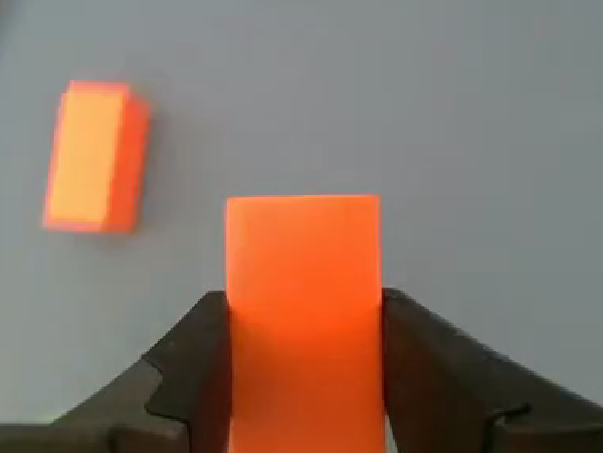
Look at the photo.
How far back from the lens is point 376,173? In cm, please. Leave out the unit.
23.0
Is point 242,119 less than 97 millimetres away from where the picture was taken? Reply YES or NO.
NO.
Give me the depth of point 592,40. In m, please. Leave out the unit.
0.223
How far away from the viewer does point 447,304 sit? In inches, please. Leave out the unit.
8.8
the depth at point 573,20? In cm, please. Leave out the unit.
22.5
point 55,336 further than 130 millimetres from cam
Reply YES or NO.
YES.
